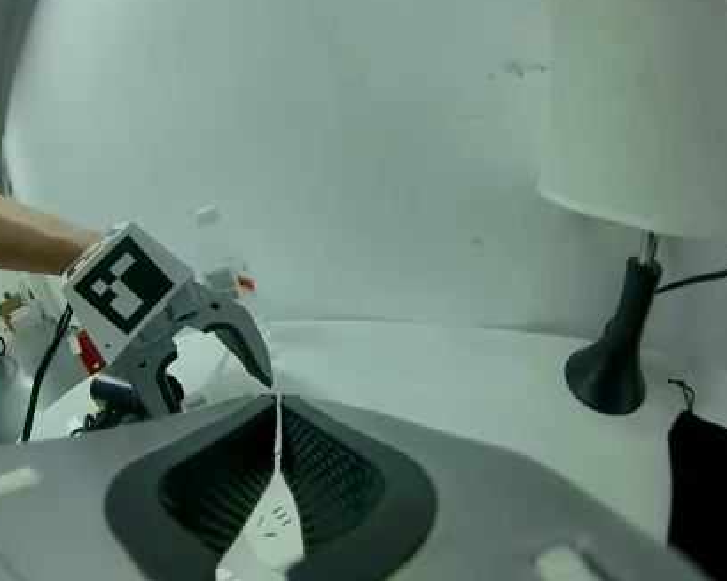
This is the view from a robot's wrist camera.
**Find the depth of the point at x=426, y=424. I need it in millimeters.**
261 millimeters

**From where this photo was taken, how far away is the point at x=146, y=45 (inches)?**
11 inches

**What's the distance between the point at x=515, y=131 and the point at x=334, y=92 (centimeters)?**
21 centimeters

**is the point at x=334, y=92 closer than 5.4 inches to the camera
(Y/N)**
N

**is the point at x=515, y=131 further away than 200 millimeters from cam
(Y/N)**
Y

